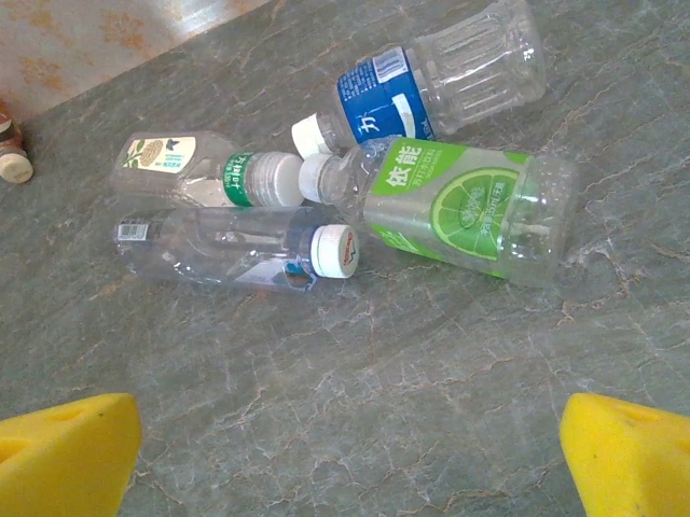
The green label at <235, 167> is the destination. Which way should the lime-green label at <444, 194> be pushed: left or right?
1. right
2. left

2

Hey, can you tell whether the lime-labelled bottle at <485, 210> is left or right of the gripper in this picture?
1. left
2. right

2

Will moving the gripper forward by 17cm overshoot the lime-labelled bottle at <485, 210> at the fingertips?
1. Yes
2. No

1

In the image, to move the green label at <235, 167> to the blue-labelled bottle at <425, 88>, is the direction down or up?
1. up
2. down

1

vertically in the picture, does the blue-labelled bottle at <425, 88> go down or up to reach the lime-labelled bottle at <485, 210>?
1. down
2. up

1

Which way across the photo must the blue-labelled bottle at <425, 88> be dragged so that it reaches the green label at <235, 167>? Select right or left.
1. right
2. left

2

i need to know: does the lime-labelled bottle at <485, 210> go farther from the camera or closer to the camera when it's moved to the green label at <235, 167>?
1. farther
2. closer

1

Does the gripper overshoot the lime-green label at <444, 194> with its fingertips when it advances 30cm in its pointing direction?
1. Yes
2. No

1

